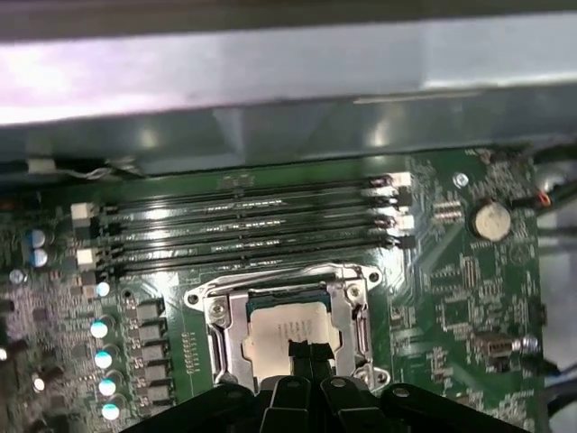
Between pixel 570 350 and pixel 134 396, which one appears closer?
pixel 134 396

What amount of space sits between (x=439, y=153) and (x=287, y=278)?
0.105 metres

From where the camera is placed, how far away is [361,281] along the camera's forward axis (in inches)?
7.31

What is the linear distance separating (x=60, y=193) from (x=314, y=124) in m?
0.140

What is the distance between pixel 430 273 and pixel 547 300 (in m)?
0.087

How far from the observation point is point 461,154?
7.54 inches

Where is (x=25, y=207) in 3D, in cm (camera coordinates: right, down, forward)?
(-12.9, -0.6, 17.3)

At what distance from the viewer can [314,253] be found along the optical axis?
7.31 inches

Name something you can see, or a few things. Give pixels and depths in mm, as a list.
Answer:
- cpu (290, 323): 180 mm

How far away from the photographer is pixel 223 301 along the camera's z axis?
7.06 inches

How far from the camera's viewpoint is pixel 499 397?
202mm

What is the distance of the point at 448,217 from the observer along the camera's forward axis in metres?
0.193

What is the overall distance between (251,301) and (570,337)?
0.201m

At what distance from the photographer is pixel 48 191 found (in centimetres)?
17.3

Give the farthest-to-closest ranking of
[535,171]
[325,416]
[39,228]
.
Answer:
[535,171], [39,228], [325,416]

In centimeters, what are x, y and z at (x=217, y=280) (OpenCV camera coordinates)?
(-3.6, 3.0, 18.2)

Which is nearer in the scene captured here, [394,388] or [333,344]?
[394,388]

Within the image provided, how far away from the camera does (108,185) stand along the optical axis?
0.175 metres
